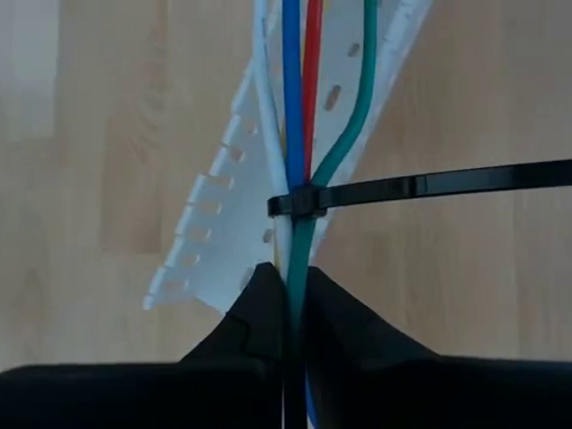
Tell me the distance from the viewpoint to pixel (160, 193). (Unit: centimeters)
22.1 centimeters from the camera.

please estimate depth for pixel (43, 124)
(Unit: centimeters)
I'd estimate 25.0 centimeters.

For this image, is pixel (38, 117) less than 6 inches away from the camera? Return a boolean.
false

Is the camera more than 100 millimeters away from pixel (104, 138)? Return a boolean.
true

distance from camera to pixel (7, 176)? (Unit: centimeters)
Roughly 25.6 centimeters from the viewpoint.

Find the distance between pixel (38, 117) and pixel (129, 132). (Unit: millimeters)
Around 80 millimeters, point to point.

